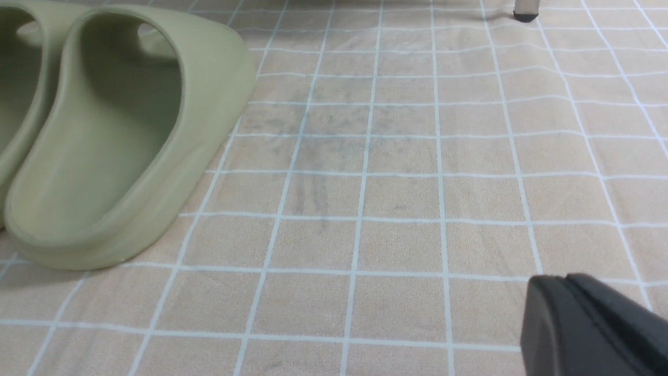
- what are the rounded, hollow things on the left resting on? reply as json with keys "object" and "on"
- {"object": "rounded hollow things", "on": "tiled floor"}
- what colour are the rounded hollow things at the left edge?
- pale sage green
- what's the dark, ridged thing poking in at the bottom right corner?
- a gripper finger
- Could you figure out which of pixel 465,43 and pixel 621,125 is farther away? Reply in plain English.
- Looking at pixel 465,43 and pixel 621,125, the one further back is pixel 465,43.
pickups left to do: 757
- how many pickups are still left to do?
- 757 pickups
